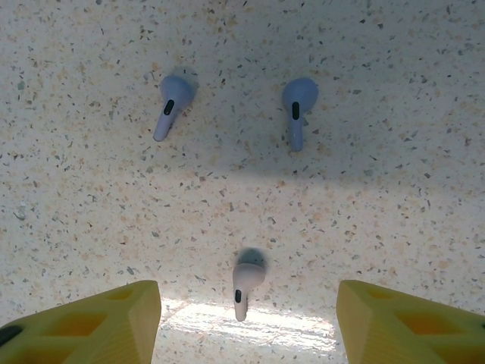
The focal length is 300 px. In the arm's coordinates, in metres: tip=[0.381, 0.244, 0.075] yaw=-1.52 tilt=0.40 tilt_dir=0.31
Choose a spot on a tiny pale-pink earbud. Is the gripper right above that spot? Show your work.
Tiny pale-pink earbud: pixel (245, 285)
Where the gripper would land: (260, 242)
Error right in the image ≈ -0.007 m
Error up in the image ≈ -0.020 m
Image right, in the arm's axes = (cos(yaw), sin(yaw)) = (cos(-1.52), sin(-1.52)) = (0.051, -0.999)
Image up, in the arm's axes = (-sin(yaw), cos(yaw)) = (0.999, 0.051)
Move = error right × image right + error up × image up = -0.007 × (0.051, -0.999) + (-0.020) × (0.999, 0.051) = (-0.020, 0.006) m
New position = tip + move = (0.381, 0.244) + (-0.020, 0.006) = (0.361, 0.250) m
Distance to move = √((-0.020)² + 0.006²) = 0.021 m
Lined up (within 0.02 m)? 0.021 ≥ 0.02, so no
